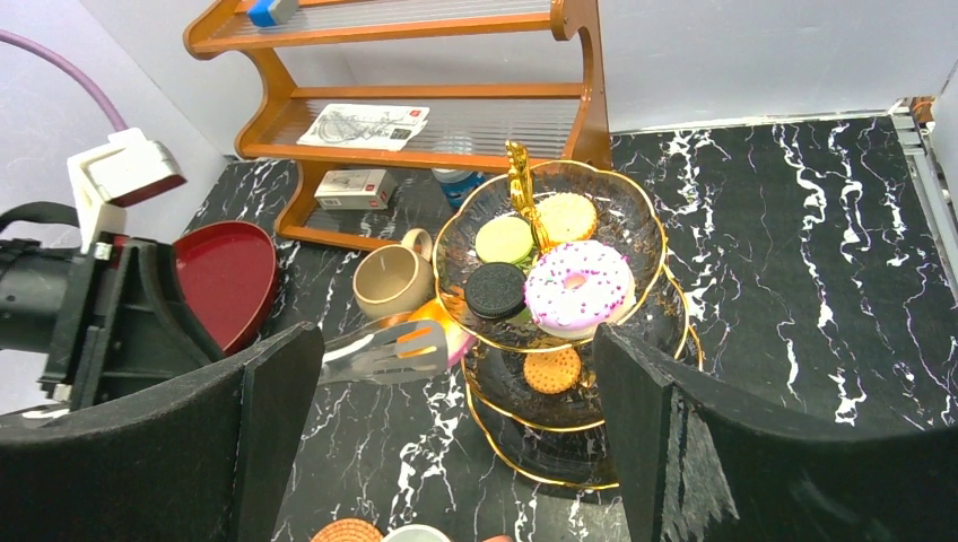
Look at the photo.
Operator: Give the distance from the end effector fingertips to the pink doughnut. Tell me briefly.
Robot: Estimated at 17.8 cm.
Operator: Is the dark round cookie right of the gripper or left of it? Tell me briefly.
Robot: Hmm, right.
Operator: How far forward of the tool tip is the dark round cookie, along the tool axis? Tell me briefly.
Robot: Estimated 13.3 cm.
